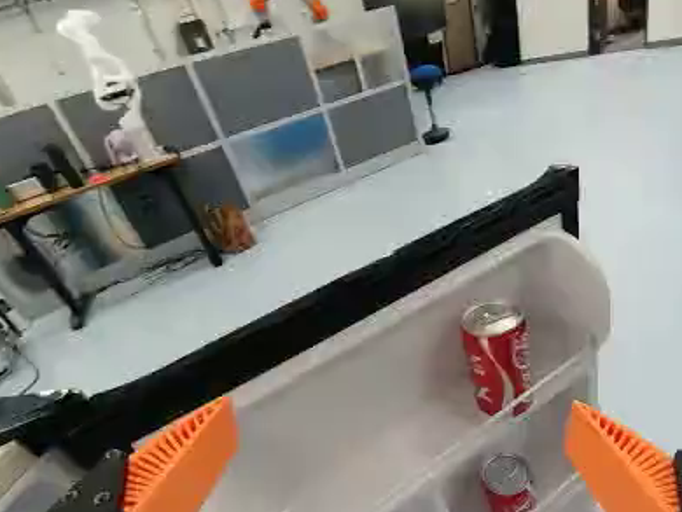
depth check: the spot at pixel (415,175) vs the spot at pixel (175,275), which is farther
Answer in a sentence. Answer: Given the spot at pixel (415,175) and the spot at pixel (175,275), the farther one from the lens is the spot at pixel (415,175).
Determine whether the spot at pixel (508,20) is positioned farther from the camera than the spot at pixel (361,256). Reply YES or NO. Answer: YES
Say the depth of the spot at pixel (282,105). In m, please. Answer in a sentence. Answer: The range from the camera to the spot at pixel (282,105) is 3.67 meters.
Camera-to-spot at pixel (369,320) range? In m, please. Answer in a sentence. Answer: Seen from the camera, the spot at pixel (369,320) lies at a depth of 0.32 meters.
